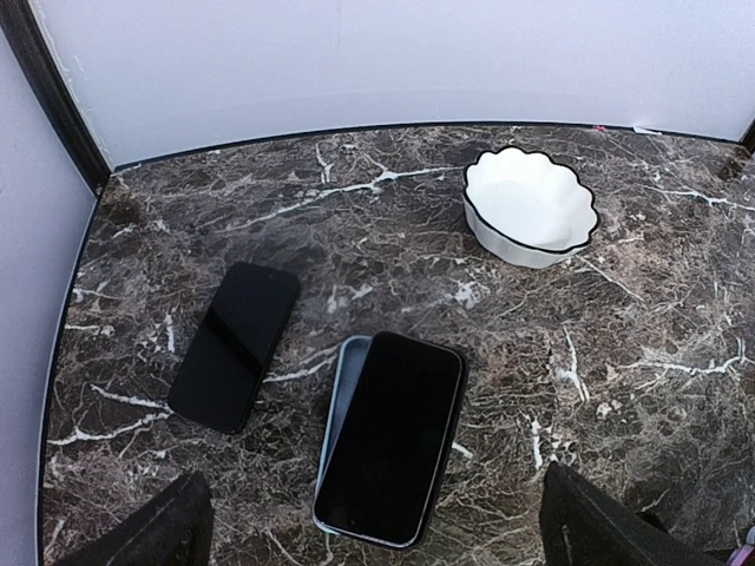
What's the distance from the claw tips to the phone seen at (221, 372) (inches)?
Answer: About 9.6 inches
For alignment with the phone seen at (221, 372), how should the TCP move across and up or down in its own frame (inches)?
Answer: 4.8 inches left; 4.0 inches down
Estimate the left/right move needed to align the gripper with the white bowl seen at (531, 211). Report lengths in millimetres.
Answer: 165 millimetres right
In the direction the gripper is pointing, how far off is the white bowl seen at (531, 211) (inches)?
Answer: About 12.9 inches
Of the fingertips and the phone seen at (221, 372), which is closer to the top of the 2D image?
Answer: The phone seen at (221, 372)
